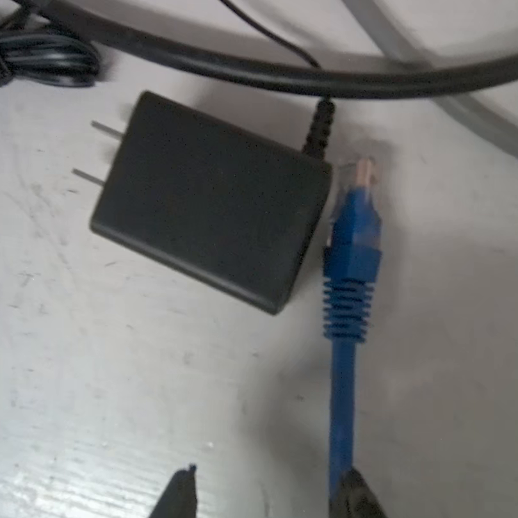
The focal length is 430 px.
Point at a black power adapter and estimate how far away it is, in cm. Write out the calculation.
Pixel: (213, 200)
Edge pixels: (122, 136), (322, 216)
Span in pixels = √((322 - 122)² + (216 - 136)²) = 215 px
Physical span ≈ 5.0 cm
Distance from the camera = focal length · physical span / span in pixels = 430 · 5.0 / 215 = 10.0 cm
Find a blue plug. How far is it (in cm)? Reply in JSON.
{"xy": [353, 213], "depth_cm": 10.6}
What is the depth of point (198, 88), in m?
0.13
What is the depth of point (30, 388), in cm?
12.7
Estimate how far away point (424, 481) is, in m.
0.11
